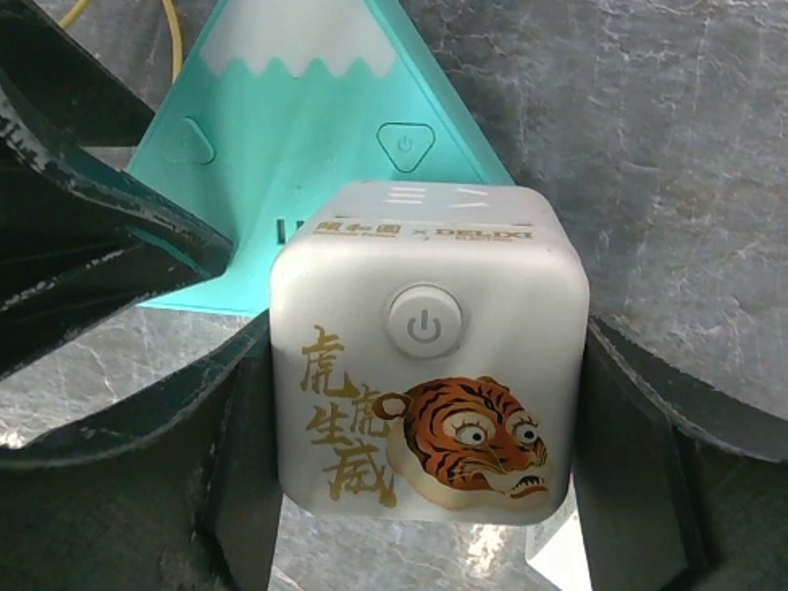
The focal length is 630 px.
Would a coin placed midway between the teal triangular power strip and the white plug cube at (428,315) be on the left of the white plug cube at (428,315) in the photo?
yes
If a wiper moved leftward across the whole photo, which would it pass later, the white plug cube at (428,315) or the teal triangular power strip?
the teal triangular power strip
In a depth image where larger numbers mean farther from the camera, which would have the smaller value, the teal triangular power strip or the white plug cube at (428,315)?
the white plug cube
